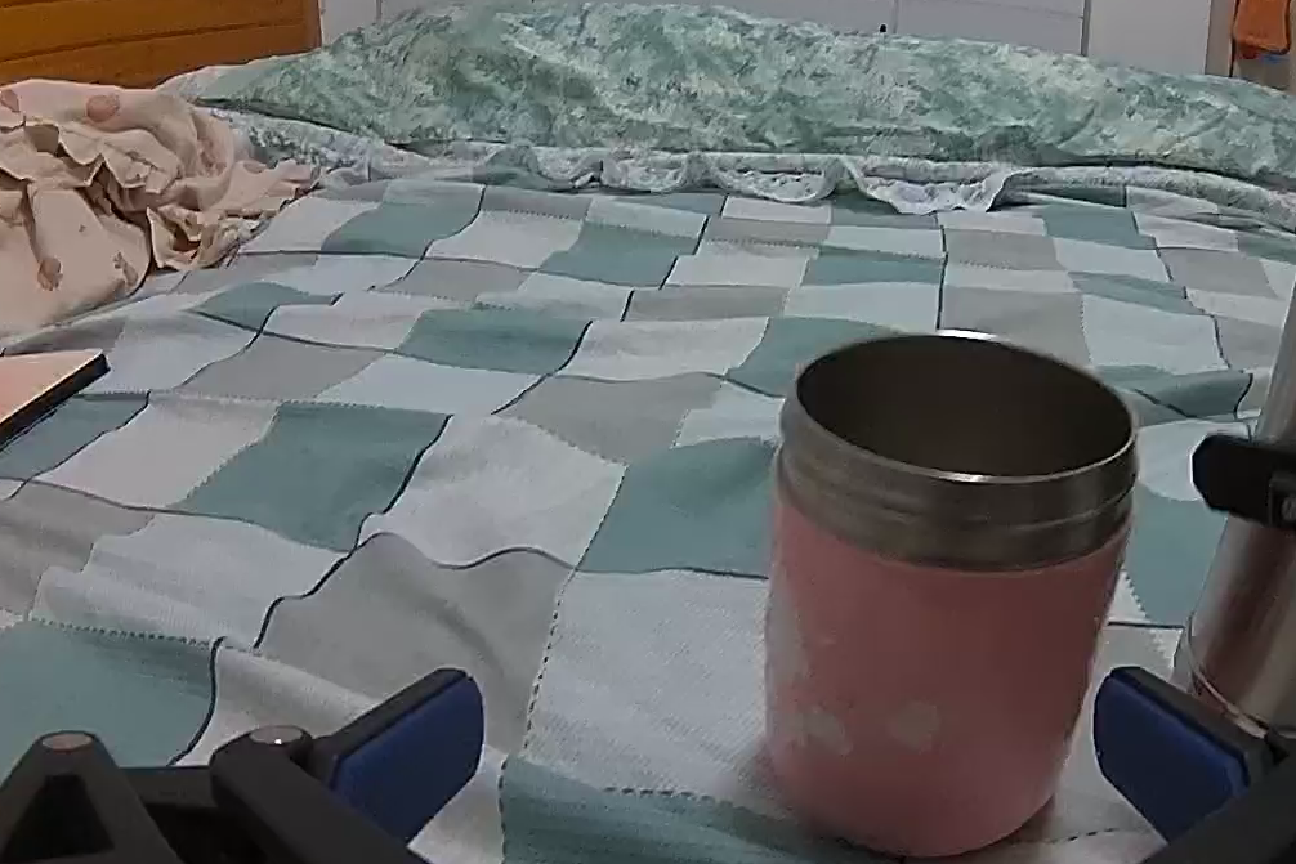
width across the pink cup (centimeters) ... 7
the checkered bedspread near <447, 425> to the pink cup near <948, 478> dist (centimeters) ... 30
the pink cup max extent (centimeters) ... 13
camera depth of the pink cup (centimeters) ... 18
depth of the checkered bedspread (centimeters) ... 41
